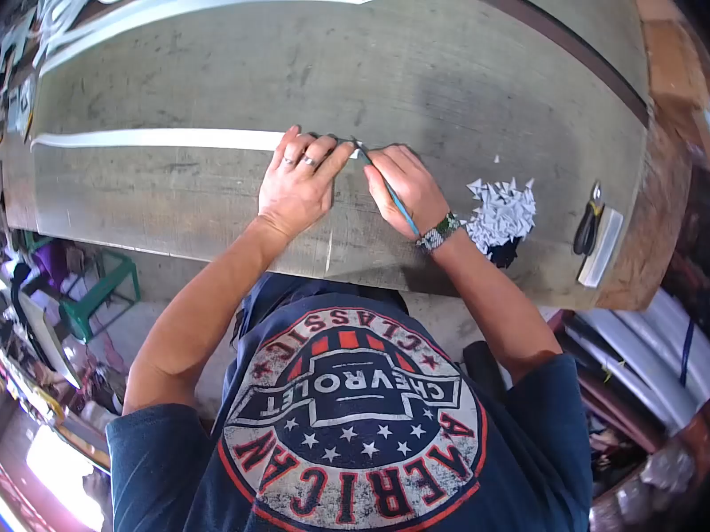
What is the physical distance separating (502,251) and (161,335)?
0.499m

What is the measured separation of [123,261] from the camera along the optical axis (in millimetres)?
1226

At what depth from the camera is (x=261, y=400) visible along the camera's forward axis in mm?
211

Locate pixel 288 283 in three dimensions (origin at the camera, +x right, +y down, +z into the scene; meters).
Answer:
(-0.124, 0.032, 0.498)

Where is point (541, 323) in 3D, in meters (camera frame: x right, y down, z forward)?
(0.225, 0.070, 0.268)

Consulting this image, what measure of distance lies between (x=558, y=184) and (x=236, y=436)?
22.45 inches

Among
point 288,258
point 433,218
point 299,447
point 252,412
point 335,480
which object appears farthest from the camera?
point 288,258

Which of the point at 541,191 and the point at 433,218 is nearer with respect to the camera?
the point at 433,218

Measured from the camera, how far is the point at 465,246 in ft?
1.046

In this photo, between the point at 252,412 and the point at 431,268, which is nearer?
the point at 252,412

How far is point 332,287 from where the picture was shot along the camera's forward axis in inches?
19.54

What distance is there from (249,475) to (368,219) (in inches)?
13.76

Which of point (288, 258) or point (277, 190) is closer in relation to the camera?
point (277, 190)

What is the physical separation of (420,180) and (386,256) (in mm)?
151

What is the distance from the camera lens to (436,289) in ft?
1.474

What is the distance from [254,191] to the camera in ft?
1.198

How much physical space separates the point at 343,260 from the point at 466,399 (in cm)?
27.0

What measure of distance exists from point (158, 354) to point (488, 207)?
471 millimetres

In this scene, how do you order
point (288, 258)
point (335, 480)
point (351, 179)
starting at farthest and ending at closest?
point (288, 258)
point (351, 179)
point (335, 480)

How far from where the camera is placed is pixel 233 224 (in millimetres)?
384

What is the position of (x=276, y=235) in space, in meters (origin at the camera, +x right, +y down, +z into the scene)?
(-0.099, -0.039, 0.335)

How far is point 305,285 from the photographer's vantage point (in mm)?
494

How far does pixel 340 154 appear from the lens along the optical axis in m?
0.324
